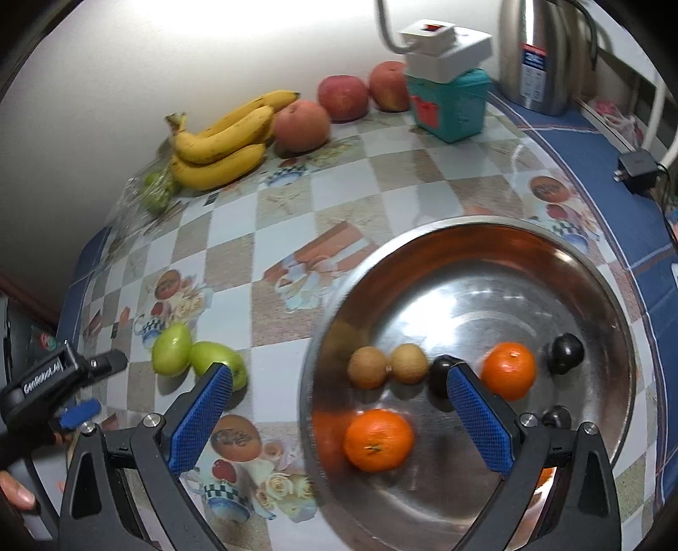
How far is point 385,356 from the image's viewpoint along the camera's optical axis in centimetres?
15.8

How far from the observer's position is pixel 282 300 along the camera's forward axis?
21.5 centimetres

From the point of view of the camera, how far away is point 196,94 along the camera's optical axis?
0.30 m

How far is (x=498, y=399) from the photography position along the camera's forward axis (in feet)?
0.25

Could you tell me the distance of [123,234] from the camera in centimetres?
39.1

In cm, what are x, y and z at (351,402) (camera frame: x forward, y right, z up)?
(16.0, 0.9, -7.3)

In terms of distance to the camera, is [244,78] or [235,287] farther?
[244,78]

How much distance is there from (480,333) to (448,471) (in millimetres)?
97

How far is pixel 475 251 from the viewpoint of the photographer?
169 mm

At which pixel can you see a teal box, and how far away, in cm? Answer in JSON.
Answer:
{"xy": [449, 102], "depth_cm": 19.5}

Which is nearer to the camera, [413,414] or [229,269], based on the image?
[413,414]

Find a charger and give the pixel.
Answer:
[636,165]

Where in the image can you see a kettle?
(534, 55)

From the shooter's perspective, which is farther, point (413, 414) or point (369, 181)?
point (369, 181)

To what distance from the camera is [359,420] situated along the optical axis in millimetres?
136

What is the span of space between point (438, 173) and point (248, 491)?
13.07 inches

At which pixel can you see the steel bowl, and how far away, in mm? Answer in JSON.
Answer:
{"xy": [509, 221], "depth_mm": 152}

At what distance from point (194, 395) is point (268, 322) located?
131 mm

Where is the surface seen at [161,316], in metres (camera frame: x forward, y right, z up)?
(0.252, -0.205, -0.029)

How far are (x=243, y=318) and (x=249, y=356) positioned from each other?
0.116 ft

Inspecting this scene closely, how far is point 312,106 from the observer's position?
0.834 ft
